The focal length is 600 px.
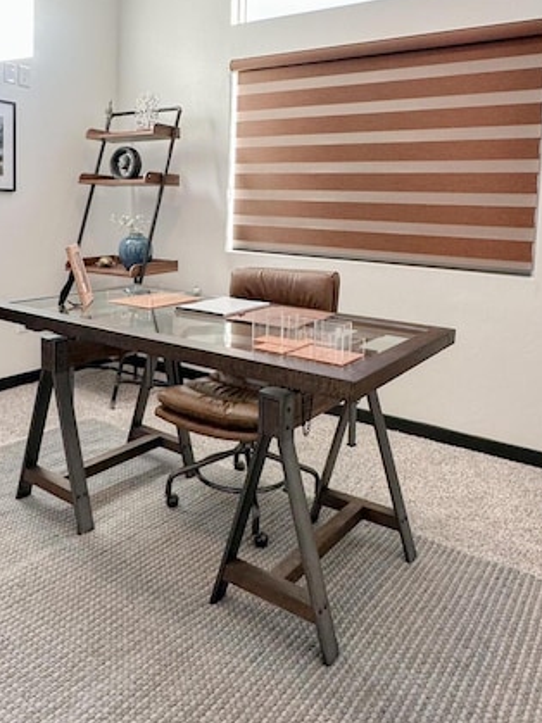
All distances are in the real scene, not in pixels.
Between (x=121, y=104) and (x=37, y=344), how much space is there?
6.08ft

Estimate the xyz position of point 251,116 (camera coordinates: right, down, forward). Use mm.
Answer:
(-129, -1578, 3588)

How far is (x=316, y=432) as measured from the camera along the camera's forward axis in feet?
11.2

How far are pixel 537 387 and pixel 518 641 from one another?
4.52 ft

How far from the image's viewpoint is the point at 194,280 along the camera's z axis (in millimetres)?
4038

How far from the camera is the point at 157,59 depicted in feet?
12.8

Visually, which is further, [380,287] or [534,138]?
[380,287]

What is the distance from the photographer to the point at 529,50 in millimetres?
2677

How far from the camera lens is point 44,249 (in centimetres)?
403

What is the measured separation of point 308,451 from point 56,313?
1480mm

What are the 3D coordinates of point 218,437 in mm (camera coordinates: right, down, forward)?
(-184, 231, 2143)

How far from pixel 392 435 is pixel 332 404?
1.48m

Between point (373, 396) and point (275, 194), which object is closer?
point (373, 396)

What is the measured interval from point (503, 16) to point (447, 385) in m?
1.86

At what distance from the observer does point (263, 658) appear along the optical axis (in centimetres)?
181

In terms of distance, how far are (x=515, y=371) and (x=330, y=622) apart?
1.73 metres

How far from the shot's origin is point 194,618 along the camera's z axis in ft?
6.38

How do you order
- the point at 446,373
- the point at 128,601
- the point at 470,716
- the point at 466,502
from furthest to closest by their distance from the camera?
the point at 446,373 → the point at 466,502 → the point at 128,601 → the point at 470,716

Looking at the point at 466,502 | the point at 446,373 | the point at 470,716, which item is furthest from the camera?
the point at 446,373

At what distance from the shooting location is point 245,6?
11.6 ft

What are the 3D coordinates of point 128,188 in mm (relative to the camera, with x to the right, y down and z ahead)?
(-1042, -1289, 4197)

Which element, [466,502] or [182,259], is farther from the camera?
[182,259]

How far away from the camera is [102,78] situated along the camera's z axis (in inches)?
161
